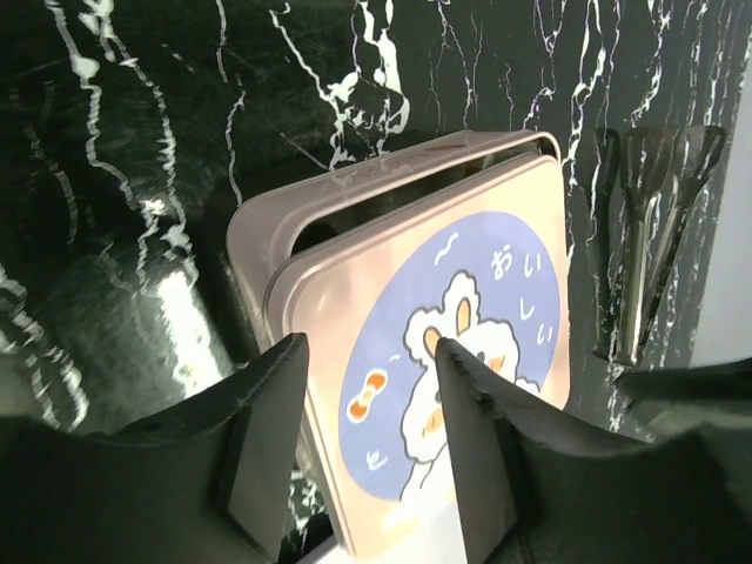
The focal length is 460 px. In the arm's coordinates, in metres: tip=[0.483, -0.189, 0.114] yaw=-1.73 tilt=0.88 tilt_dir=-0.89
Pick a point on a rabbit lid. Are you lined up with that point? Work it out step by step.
Rabbit lid: pixel (470, 282)
Spot straight below the gripper: (323, 321)
Offset right in the picture ≈ 0.086 m
Offset up in the picture ≈ 0.002 m
Picture right, in the arm's axes = (cos(yaw), sin(yaw)) = (cos(-1.73), sin(-1.73)) = (-0.159, -0.987)
Picture up, in the arm's axes = (-sin(yaw), cos(yaw)) = (0.987, -0.159)
Move = offset right · picture right + offset up · picture up = 0.086 · (-0.159, -0.987) + 0.002 · (0.987, -0.159) = (-0.012, -0.085) m
Target = tip + move = (0.483, -0.189) + (-0.012, -0.085) = (0.471, -0.274) m
Length of the move = √((-0.012)² + (-0.085)²) = 0.086 m
Lined up (within 0.02 m)? 0.086 ≥ 0.02, so no
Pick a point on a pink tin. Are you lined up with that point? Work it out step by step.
Pink tin: pixel (253, 249)
Spot straight below the gripper: (323, 321)
Offset right in the picture ≈ -0.012 m
Offset up in the picture ≈ 0.023 m
Picture right, in the arm's axes = (cos(yaw), sin(yaw)) = (cos(-1.73), sin(-1.73)) = (-0.159, -0.987)
Picture up, in the arm's axes = (-sin(yaw), cos(yaw)) = (0.987, -0.159)
Move = offset right · picture right + offset up · picture up = -0.012 · (-0.159, -0.987) + 0.023 · (0.987, -0.159) = (0.025, 0.008) m
Target = tip + move = (0.483, -0.189) + (0.025, 0.008) = (0.508, -0.181) m
Length of the move = √(0.025² + 0.008²) = 0.026 m
Lined up (within 0.02 m)? 0.026 ≥ 0.02, so no
